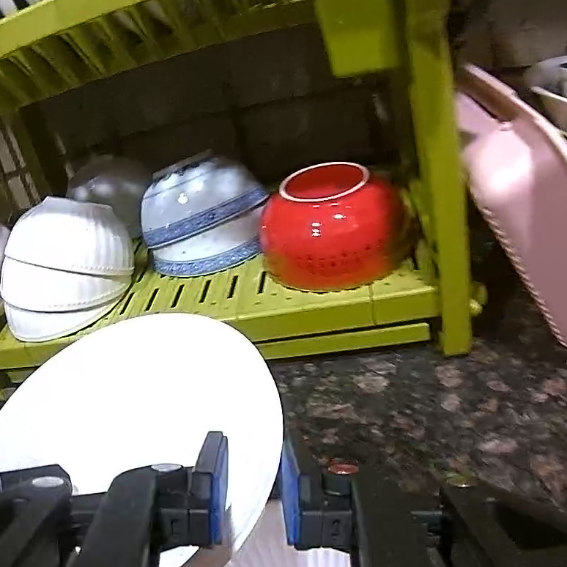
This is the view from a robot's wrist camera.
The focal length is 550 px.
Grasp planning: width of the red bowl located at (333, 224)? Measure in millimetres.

Approximately 109 millimetres

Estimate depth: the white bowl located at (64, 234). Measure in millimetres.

Approximately 415 millimetres

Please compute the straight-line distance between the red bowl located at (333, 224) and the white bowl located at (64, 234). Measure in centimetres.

Approximately 21 centimetres

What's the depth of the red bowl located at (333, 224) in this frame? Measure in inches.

Approximately 15 inches

